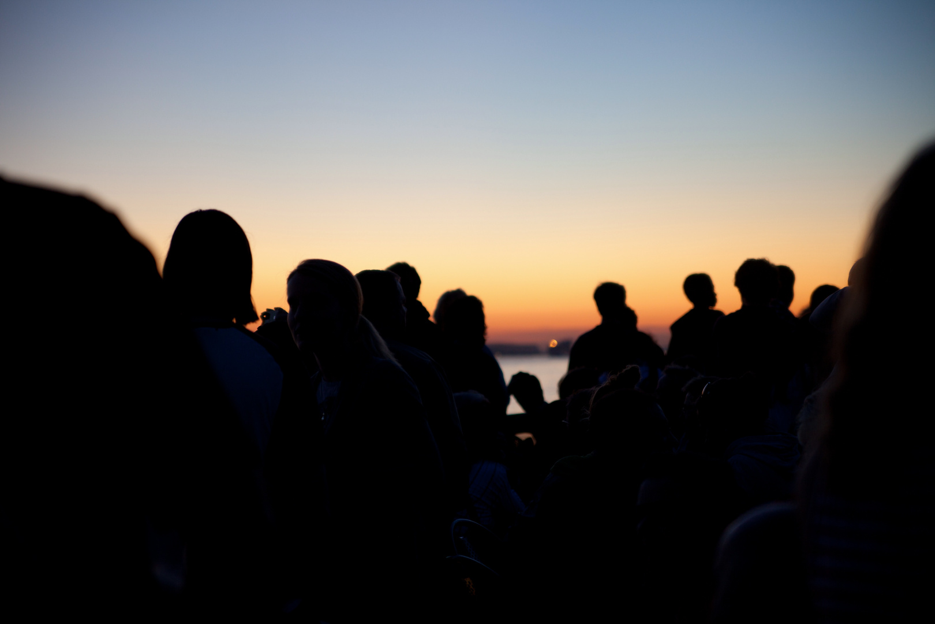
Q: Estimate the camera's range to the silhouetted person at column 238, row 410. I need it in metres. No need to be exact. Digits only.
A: 1.8
